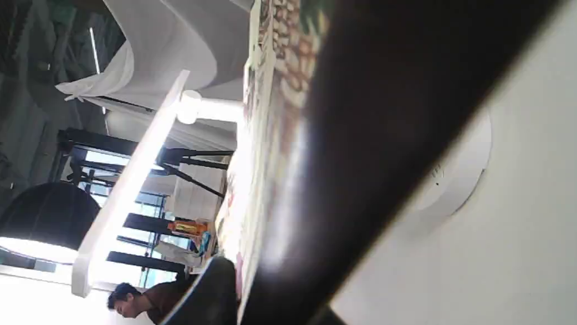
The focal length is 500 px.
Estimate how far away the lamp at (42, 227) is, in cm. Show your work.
Physical size ≈ 56.9 cm
Endpoints: (28, 256), (65, 182)
Size in pixels = √((65 − 28)² + (256 − 182)²) = 83 px
Distance = focal length × physical size / size in pixels = 500 × 56.9 / 83 = 342.8 cm
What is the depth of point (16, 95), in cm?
461.8
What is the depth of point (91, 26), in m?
5.452
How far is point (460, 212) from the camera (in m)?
0.531
